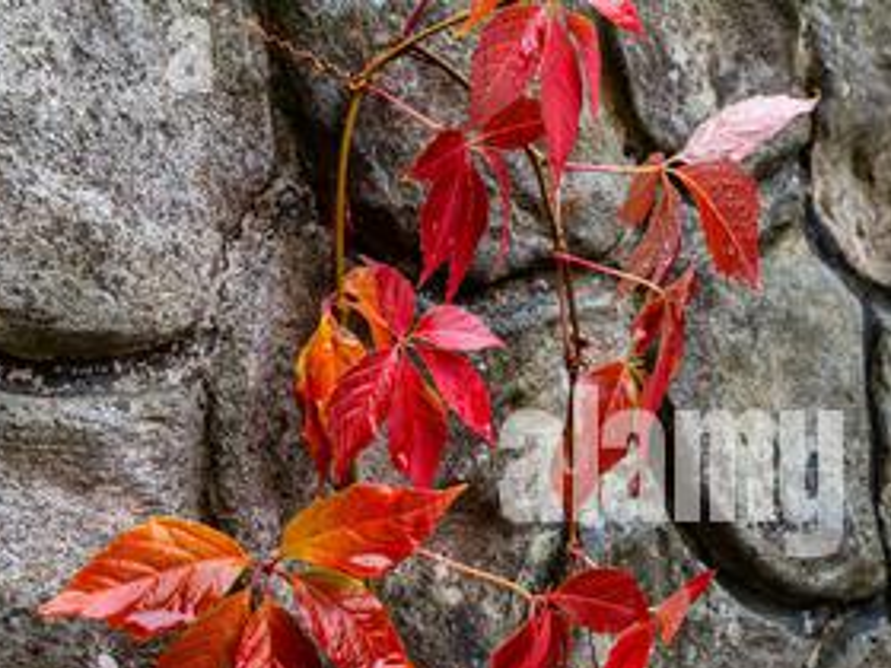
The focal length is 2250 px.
**is the red leaf at (154, 577) thinner than 10 cm across**
yes

**What is the real-world size of the red leaf at (154, 577) at its longest in centimeters?**
7.7

